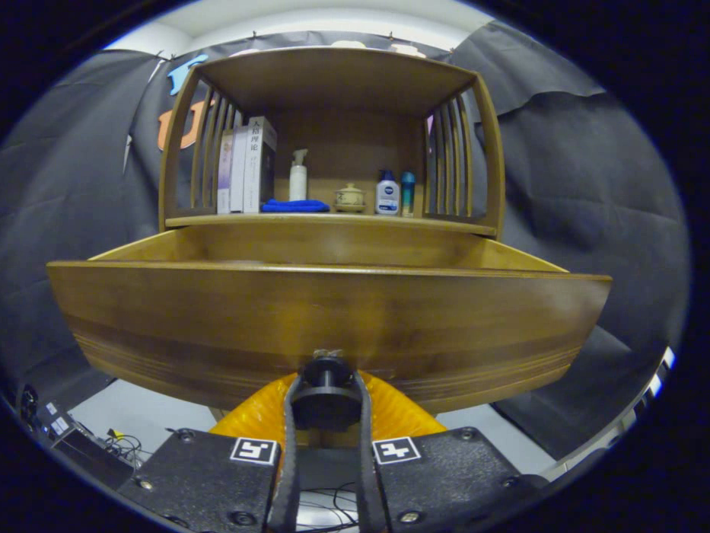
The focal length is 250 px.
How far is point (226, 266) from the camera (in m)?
0.137
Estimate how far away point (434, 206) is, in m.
0.589
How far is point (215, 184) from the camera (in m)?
0.486
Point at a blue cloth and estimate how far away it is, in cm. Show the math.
Pixel: (302, 206)
Edge pixels: (262, 205), (328, 205)
Size in pixels = 328 − 262 = 66 px
Actual size ≈ 15.0 cm
Distance from the camera = focal length × actual size / size in pixels = 250 × 15.0 / 66 = 56.8 cm
